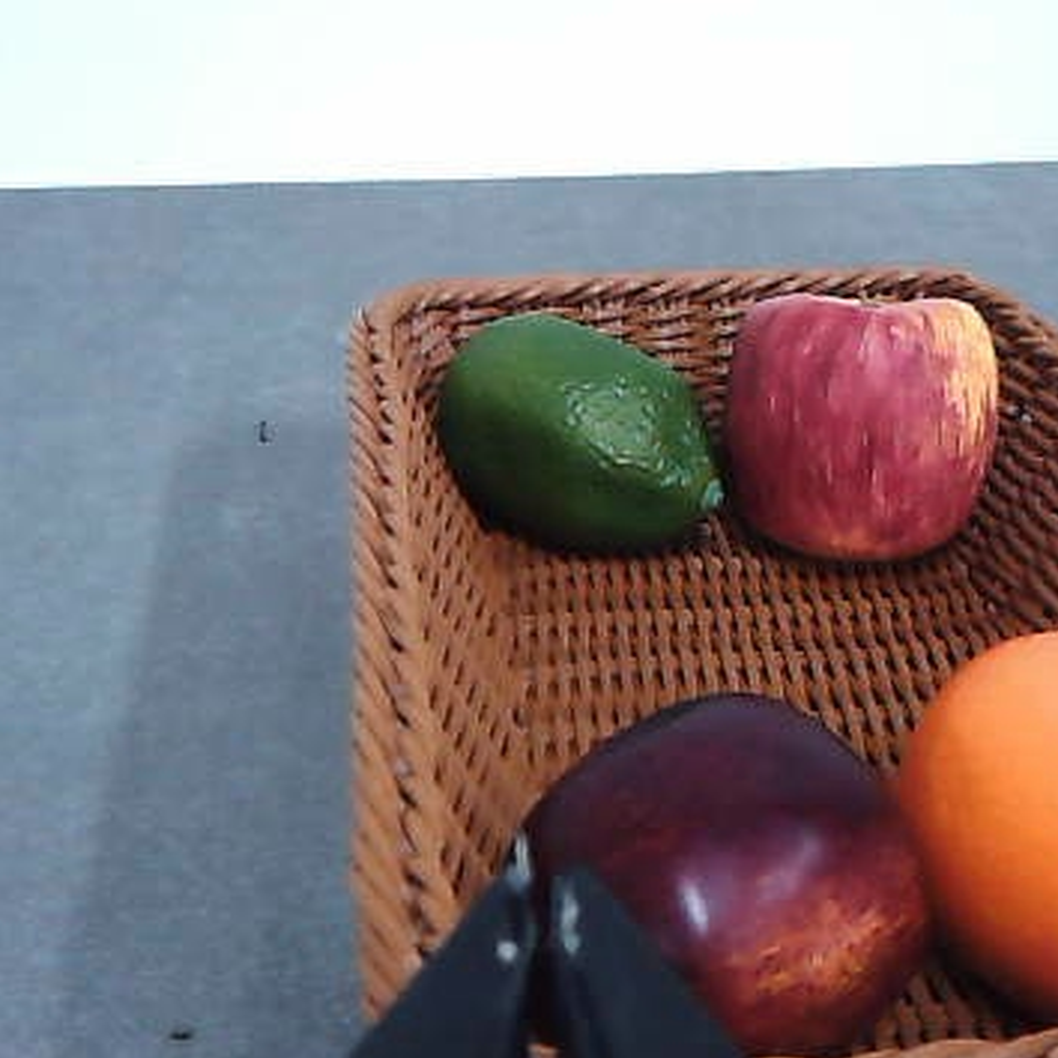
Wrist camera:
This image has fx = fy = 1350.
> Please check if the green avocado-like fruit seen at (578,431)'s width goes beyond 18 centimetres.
No
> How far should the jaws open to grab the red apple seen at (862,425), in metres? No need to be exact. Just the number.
0.07
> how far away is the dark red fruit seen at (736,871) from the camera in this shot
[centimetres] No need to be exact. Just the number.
20
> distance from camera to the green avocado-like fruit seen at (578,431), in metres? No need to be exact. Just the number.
0.34
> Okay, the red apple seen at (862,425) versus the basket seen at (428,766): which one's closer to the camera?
basket
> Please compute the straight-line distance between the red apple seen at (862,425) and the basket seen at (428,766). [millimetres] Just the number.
163
